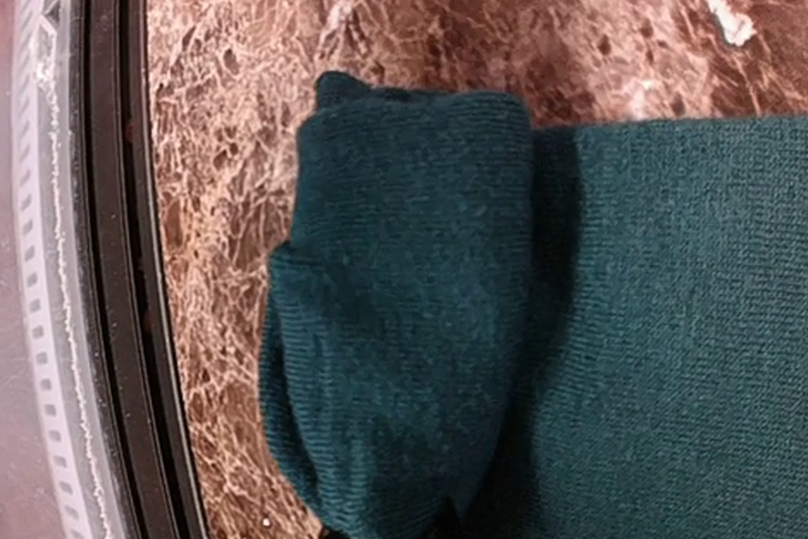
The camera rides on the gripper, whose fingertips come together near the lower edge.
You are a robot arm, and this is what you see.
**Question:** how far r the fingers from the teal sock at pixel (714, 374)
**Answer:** 0.048 meters.

